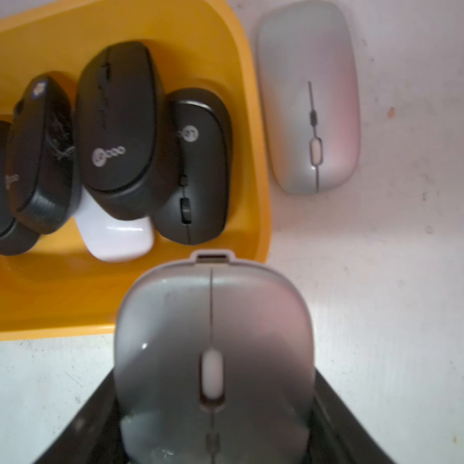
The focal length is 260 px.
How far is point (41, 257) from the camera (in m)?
0.224
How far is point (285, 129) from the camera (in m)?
0.166
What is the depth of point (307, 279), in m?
0.193
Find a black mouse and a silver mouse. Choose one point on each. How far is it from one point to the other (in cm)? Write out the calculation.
Black mouse: pixel (127, 145), depth ≈ 13.8 cm
Silver mouse: pixel (215, 342), depth ≈ 7.2 cm
Offset across the image ≈ 8.6 cm
Depth offset = 13.8 − 7.2 = 6.6 cm
Distance = √(offset across the image² + depth offset²) = √(8.6² + 6.6²) = 10.8 cm
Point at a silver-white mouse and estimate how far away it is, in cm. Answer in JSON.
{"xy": [307, 79], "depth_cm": 16.1}
